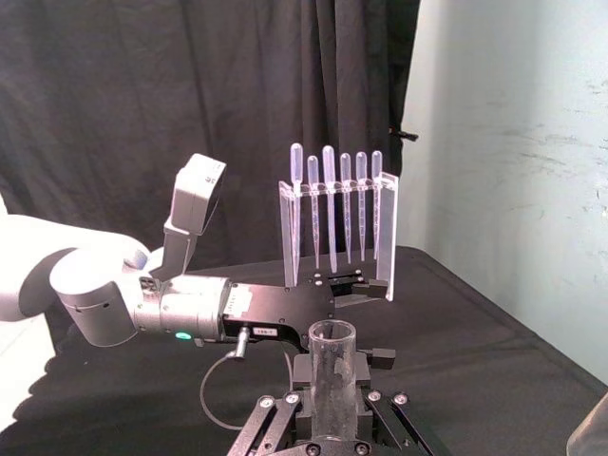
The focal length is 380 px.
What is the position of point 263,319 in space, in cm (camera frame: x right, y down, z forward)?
(-3.8, 7.4, 32.3)

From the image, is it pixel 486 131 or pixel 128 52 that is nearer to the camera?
pixel 486 131

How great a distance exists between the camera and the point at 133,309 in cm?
32.4

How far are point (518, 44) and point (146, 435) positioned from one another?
96.7cm

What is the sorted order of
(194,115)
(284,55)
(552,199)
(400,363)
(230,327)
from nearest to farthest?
(230,327)
(400,363)
(552,199)
(284,55)
(194,115)

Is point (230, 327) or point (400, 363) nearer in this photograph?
point (230, 327)

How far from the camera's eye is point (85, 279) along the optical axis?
12.22 inches

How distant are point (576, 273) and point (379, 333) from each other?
49.4 cm

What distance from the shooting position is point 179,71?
1047mm

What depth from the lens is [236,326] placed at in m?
0.329

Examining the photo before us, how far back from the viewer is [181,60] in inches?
40.77

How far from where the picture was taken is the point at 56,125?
108.9 centimetres

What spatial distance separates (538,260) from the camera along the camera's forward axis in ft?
2.693

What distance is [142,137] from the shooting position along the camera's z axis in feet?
3.642

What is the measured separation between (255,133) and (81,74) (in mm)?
508

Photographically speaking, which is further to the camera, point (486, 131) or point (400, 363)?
point (486, 131)

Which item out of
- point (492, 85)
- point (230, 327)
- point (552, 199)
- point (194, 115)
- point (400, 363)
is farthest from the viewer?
point (194, 115)

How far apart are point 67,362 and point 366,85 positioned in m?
0.733

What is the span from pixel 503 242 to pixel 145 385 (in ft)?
2.786

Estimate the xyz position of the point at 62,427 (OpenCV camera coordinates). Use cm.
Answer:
(-24.4, 19.4, 36.9)

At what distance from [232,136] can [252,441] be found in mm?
1076

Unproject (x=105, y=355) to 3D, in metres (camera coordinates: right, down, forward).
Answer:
(-0.257, 0.155, 0.473)

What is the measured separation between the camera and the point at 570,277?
74.3cm
